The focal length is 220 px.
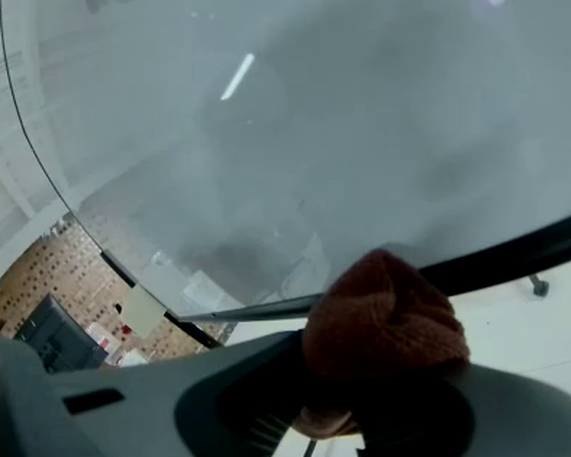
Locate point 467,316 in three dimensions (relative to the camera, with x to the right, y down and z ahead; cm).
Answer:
(76.8, 40.1, 71.1)

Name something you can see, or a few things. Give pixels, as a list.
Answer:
- cloth (381, 319)

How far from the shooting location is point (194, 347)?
2374mm

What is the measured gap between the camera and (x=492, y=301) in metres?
0.65

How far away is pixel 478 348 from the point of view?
585mm

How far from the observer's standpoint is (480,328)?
2.063ft

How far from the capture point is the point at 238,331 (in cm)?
245.1

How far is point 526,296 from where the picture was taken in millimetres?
511

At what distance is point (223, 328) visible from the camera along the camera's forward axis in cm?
253.1

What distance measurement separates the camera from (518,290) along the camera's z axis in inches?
21.93
